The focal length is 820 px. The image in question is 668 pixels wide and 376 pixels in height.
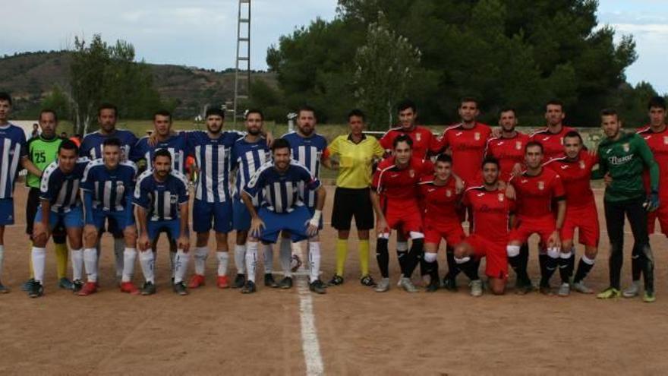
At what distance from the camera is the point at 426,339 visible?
22.5 feet

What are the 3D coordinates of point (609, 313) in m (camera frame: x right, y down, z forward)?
(2.71, 1.23, 8.09)

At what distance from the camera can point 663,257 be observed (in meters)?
12.1

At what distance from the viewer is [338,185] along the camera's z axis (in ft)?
31.5

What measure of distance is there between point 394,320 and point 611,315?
2.18 m

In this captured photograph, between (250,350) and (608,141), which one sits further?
(608,141)

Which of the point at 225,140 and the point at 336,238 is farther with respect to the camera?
the point at 336,238

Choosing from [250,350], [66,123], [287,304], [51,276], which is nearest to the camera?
[250,350]

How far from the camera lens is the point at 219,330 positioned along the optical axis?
717cm

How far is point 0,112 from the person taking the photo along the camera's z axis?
9.09 m

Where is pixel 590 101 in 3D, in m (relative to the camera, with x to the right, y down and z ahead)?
(13.93, -4.70, 44.62)

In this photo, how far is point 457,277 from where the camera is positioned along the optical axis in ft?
34.0

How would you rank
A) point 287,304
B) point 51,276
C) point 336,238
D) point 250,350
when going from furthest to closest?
point 336,238
point 51,276
point 287,304
point 250,350

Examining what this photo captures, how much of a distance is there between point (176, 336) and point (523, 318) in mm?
3226

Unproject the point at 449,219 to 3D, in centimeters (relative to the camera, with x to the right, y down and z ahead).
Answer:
(132, 36, 938)

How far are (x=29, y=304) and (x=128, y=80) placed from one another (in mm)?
61783

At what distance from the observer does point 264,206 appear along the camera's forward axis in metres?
9.38

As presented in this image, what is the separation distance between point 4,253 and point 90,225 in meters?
3.53

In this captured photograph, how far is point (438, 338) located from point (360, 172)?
3.03 meters

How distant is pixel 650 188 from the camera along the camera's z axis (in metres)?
8.87

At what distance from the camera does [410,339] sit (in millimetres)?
6820

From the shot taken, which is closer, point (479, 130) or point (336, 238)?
point (479, 130)

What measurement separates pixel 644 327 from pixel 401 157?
10.0 feet
